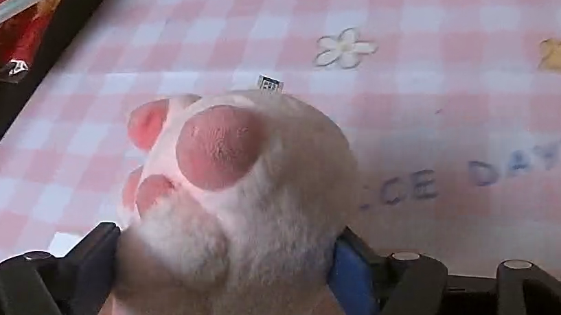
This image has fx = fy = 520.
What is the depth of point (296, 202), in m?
0.116
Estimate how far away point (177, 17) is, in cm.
41.1
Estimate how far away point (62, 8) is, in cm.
42.9
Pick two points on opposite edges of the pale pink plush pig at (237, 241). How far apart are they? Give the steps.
Actual size ≈ 5.0 cm
Endpoints: (128, 225), (331, 256)
Apparent size = sqrt((331 - 128)^2 + (256 - 225)^2) = 205 px
